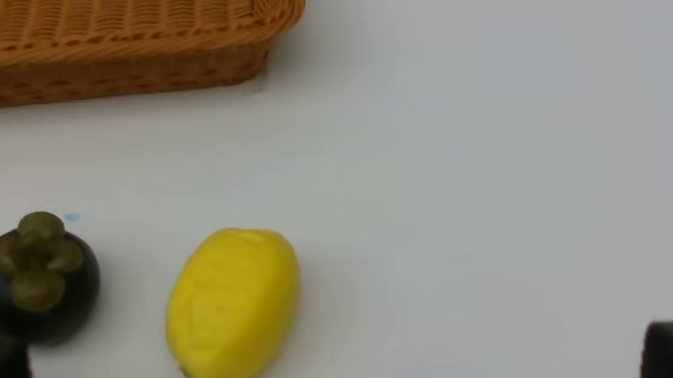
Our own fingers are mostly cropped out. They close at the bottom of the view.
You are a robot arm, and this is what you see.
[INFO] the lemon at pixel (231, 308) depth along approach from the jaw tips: 22.4 cm
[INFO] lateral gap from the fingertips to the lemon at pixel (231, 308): left 4.2 cm
